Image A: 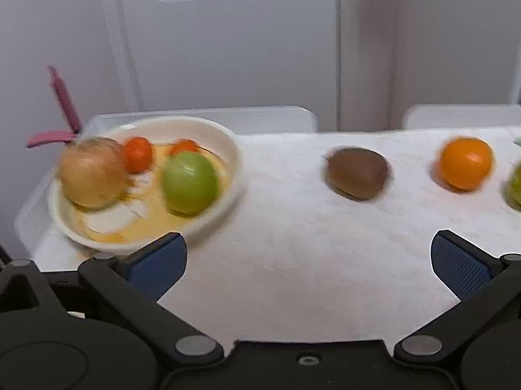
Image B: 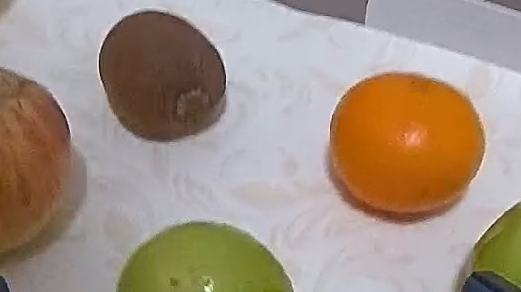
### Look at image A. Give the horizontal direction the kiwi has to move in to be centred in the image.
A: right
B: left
B

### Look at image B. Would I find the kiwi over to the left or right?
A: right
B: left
B

